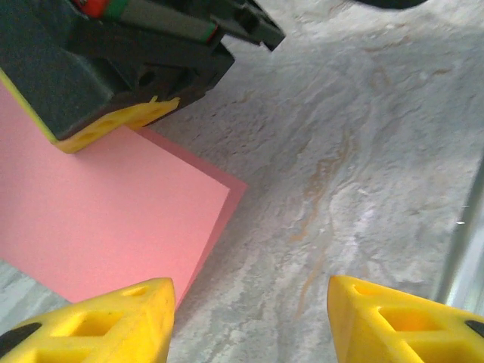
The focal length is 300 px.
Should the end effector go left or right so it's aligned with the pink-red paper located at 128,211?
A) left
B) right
A
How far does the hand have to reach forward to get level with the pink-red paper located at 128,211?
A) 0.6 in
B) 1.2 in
B
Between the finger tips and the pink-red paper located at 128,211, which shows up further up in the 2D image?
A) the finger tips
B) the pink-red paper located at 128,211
B
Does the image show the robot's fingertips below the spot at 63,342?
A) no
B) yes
A
